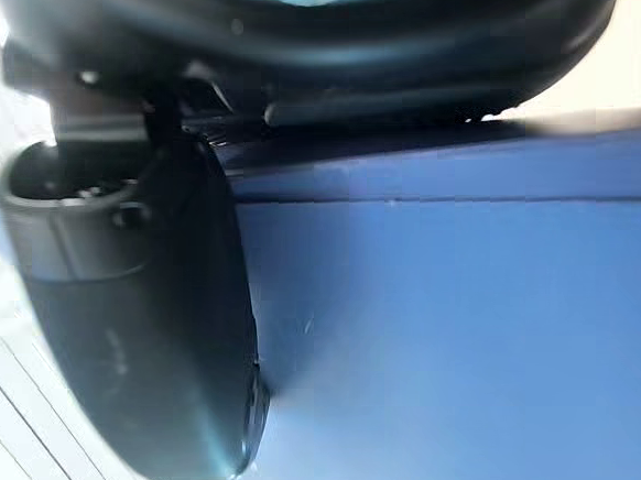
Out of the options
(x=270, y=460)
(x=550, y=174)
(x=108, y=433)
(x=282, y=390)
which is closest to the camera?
(x=550, y=174)

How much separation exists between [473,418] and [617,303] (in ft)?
0.12

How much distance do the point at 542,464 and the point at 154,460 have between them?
0.08 m

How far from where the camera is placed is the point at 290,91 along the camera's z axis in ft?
0.18

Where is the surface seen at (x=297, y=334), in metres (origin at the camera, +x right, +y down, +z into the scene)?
(-0.006, 0.024, 0.084)

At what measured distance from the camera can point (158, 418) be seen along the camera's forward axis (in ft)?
0.20

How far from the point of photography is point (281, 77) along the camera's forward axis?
5.1cm

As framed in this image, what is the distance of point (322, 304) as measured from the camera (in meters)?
0.07

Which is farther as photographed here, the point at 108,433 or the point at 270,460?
the point at 270,460

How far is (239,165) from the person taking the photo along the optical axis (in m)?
0.07

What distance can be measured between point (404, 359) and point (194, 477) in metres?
0.05

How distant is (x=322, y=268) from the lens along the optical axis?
6.9 cm

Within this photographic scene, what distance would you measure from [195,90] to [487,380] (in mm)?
72

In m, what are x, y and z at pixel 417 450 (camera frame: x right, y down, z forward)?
(0.025, 0.055, 0.085)

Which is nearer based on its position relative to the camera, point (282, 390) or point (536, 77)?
point (536, 77)

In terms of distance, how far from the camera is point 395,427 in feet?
0.28

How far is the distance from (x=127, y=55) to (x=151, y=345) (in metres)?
0.04

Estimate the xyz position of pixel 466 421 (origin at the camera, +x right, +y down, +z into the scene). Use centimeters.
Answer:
(3.1, 3.8, 6.9)

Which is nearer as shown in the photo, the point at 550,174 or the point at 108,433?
the point at 550,174

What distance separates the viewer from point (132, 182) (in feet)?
0.16

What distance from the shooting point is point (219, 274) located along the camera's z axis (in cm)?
6.2

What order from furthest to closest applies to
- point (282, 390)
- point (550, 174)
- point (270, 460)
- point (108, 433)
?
1. point (270, 460)
2. point (282, 390)
3. point (108, 433)
4. point (550, 174)
